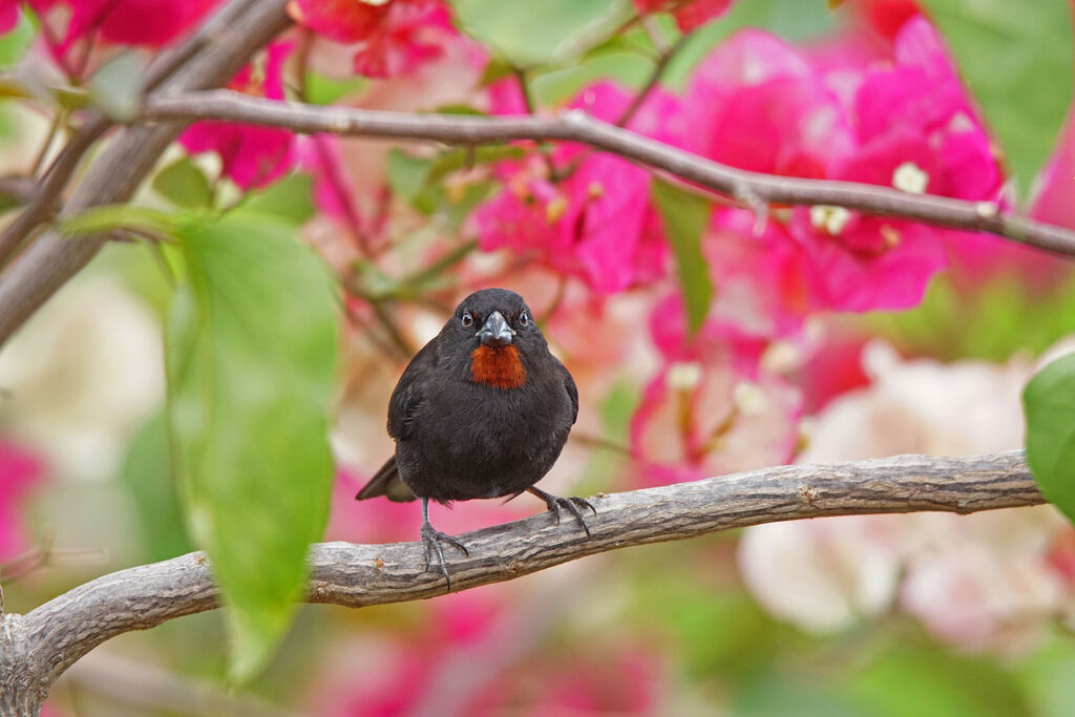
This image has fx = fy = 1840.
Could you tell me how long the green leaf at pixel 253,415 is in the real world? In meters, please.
Around 0.101m, longest side.
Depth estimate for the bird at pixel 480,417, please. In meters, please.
Roughly 0.596m.
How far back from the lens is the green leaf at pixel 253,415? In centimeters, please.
Roughly 41.2cm.
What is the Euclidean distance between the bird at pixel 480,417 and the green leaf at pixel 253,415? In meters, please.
They're about 0.190m apart.
